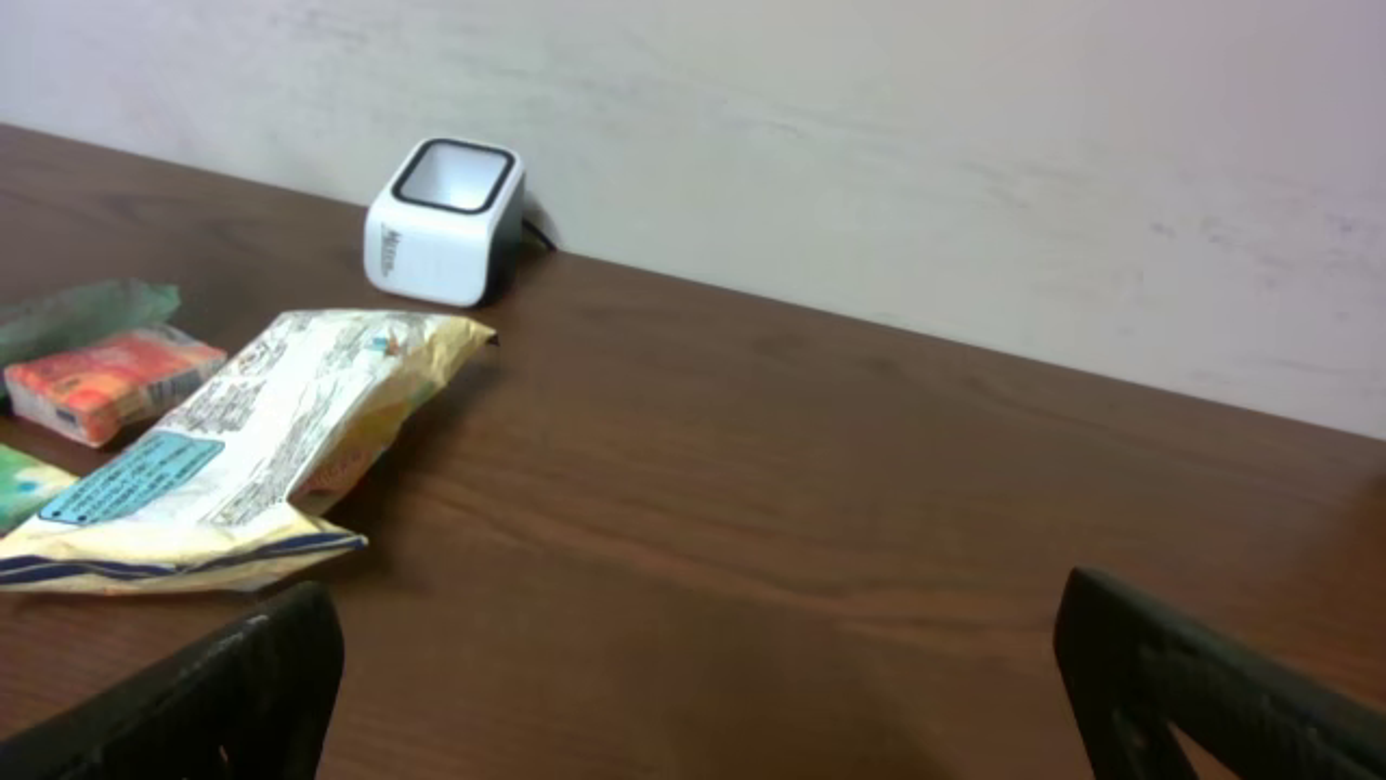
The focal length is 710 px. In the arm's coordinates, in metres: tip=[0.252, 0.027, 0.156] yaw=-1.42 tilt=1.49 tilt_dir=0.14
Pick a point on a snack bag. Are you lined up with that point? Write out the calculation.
Snack bag: pixel (94, 388)
Going straight down, the gripper lands: below the picture
Gap right in the picture ≈ -0.254 m
Gap up in the picture ≈ 0.206 m
Picture right, in the arm's axes = (cos(yaw), sin(yaw)) = (cos(-1.42), sin(-1.42)) = (0.150, -0.989)
Picture up, in the arm's axes = (-sin(yaw), cos(yaw)) = (0.989, 0.150)
Move = gap right * picture right + gap up * picture up = -0.254 * (0.150, -0.989) + 0.206 * (0.989, 0.150) = (0.166, 0.282) m
Target = tip + move = (0.252, 0.027) + (0.166, 0.282) = (0.418, 0.309) m
Distance to move = sqrt(0.166^2 + 0.282^2) = 0.327 m
Lined up (within 0.02 m)? 0.327 >= 0.02, so no
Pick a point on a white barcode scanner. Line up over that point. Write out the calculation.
White barcode scanner: pixel (445, 217)
Going straight down, the gripper lands: below the picture
Gap right in the picture ≈ -0.159 m
Gap up in the picture ≈ 0.412 m
Picture right, in the arm's axes = (cos(yaw), sin(yaw)) = (cos(-1.42), sin(-1.42)) = (0.150, -0.989)
Picture up, in the arm's axes = (-sin(yaw), cos(yaw)) = (0.989, 0.150)
Move = gap right * picture right + gap up * picture up = -0.159 * (0.150, -0.989) + 0.412 * (0.989, 0.150) = (0.384, 0.219) m
Target = tip + move = (0.252, 0.027) + (0.384, 0.219) = (0.636, 0.246) m
Distance to move = sqrt(0.384^2 + 0.219^2) = 0.442 m
Lined up already (within 0.02 m)? 0.442 >= 0.02, so no
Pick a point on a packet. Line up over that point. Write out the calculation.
Packet: pixel (180, 521)
Going straight down, the gripper lands: below the picture
Gap right in the picture ≈ -0.162 m
Gap up in the picture ≈ 0.123 m
Picture right, in the arm's axes = (cos(yaw), sin(yaw)) = (cos(-1.42), sin(-1.42)) = (0.150, -0.989)
Picture up, in the arm's axes = (-sin(yaw), cos(yaw)) = (0.989, 0.150)
Move = gap right * picture right + gap up * picture up = -0.162 * (0.150, -0.989) + 0.123 * (0.989, 0.150) = (0.097, 0.179) m
Target = tip + move = (0.252, 0.027) + (0.097, 0.179) = (0.349, 0.206) m
Distance to move = sqrt(0.097^2 + 0.179^2) = 0.204 m
Lined up already (within 0.02 m)? 0.204 >= 0.02, so no
